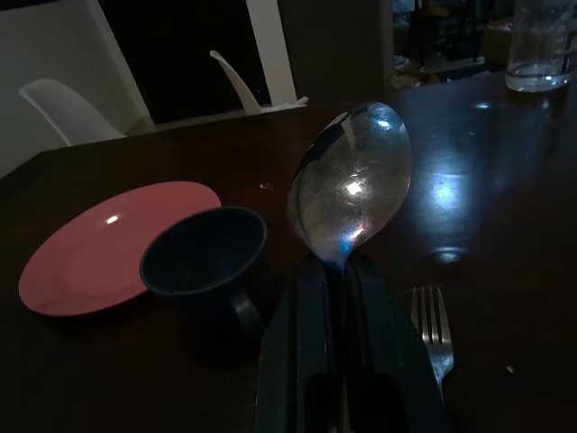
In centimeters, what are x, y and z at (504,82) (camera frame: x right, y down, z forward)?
(33.6, -19.9, 56.7)

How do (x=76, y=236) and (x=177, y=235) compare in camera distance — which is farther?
(x=76, y=236)

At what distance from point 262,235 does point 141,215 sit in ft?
0.802

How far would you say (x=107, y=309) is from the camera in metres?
0.328

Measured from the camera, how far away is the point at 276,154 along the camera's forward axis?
522 millimetres

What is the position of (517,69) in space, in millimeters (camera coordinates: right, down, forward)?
(310, -190, 493)

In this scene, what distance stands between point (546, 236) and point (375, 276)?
0.903ft

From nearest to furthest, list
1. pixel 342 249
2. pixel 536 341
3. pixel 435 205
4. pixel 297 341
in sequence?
pixel 297 341 → pixel 342 249 → pixel 536 341 → pixel 435 205

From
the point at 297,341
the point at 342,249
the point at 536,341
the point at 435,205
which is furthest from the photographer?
the point at 435,205

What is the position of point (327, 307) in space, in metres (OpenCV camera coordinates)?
(0.008, 0.020, 0.077)

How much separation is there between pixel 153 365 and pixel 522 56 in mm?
555

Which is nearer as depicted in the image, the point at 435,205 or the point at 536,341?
the point at 536,341

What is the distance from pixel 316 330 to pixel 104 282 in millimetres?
337

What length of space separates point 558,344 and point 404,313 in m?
0.207

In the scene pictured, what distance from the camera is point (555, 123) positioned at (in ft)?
1.429

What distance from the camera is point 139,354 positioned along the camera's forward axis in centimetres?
27.8

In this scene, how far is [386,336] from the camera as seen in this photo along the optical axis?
7.0cm

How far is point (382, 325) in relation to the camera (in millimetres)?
73

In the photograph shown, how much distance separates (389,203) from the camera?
111 mm

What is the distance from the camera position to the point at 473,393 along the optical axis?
205mm

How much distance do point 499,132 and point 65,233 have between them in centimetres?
53.4

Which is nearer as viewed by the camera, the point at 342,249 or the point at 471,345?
the point at 342,249

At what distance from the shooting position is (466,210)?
33.6 centimetres
